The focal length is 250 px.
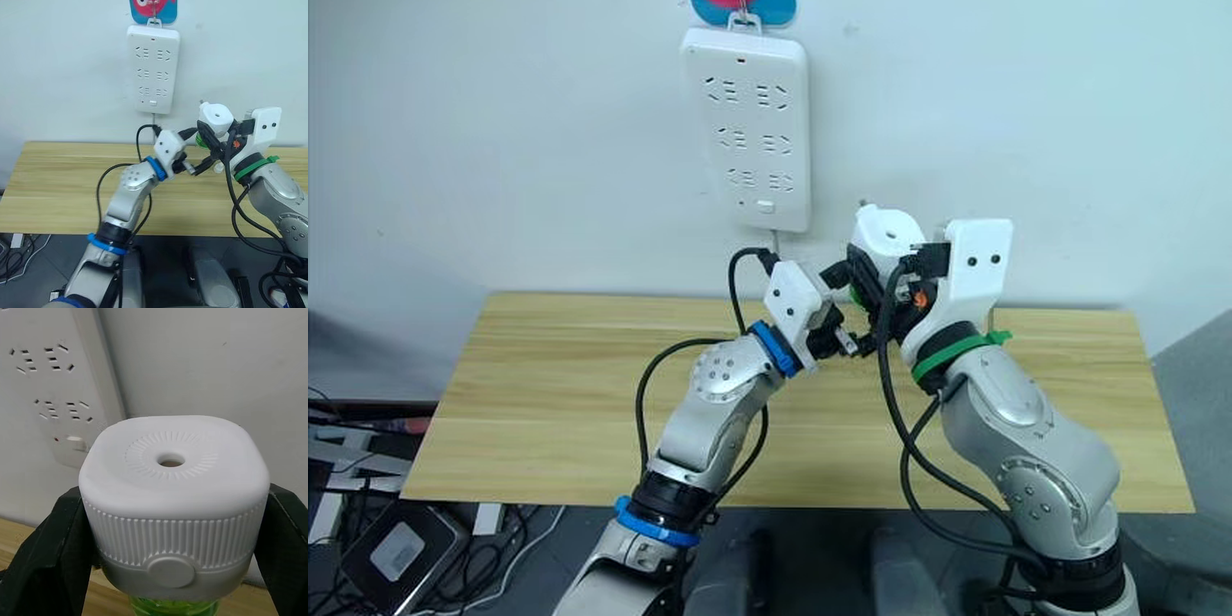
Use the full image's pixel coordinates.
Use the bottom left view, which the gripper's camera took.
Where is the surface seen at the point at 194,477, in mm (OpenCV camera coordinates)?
(11, 4, 69)

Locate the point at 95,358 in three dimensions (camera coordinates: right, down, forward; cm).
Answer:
(-4.2, -7.4, 17.7)

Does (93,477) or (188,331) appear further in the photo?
(188,331)

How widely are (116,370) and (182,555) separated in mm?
179

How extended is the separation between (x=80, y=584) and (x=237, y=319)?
0.556 ft

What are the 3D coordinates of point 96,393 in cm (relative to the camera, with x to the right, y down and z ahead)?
(-4.6, -5.4, 19.6)

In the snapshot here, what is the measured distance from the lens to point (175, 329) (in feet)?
0.57

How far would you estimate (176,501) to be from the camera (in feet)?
0.20

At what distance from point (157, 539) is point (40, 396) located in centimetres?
20.3

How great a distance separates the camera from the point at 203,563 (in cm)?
6.8

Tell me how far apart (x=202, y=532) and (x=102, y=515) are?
0.03 meters

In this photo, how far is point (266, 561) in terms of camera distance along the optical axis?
0.08 meters

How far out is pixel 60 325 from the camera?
16.8 centimetres

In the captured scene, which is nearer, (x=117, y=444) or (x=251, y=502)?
(x=251, y=502)

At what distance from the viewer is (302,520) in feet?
0.22

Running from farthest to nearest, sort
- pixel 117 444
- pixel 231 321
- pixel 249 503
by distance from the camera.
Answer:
pixel 231 321 → pixel 117 444 → pixel 249 503

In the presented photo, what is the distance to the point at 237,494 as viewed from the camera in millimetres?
62

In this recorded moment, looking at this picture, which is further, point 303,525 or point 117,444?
point 117,444

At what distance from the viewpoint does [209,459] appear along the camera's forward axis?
0.254ft

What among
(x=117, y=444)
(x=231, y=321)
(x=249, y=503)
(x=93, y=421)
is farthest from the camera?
(x=93, y=421)

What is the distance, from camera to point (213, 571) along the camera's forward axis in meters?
0.07

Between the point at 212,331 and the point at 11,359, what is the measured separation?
0.541 feet

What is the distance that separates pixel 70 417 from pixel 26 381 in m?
0.05
